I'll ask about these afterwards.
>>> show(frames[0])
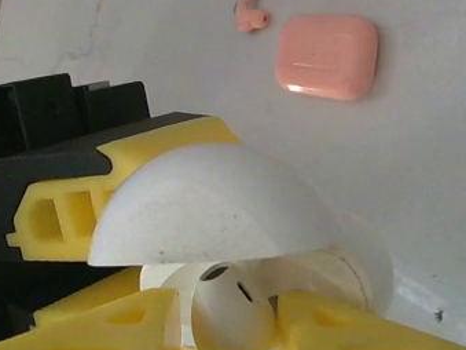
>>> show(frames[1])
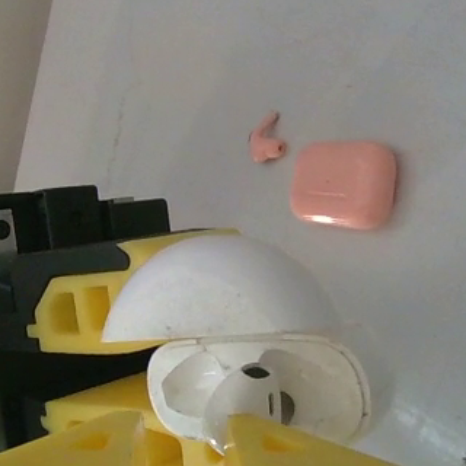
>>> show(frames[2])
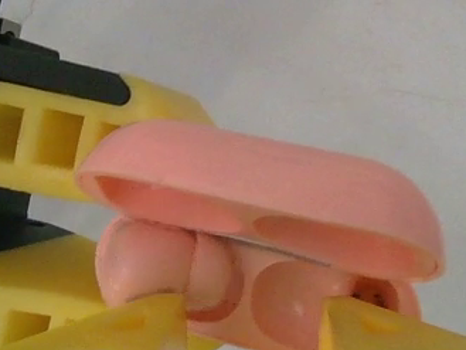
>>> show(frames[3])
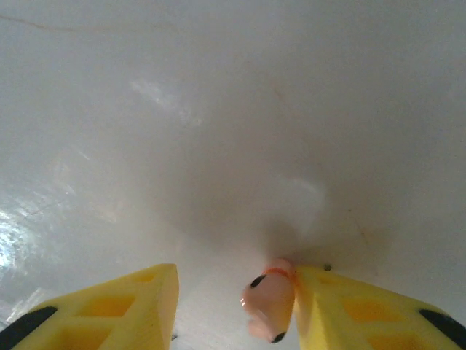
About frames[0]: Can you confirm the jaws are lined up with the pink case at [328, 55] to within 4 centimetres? No.
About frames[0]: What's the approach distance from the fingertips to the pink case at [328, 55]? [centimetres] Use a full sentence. Measured along the approach axis, the fingertips are short of the pink case at [328, 55] by 20.3 centimetres.
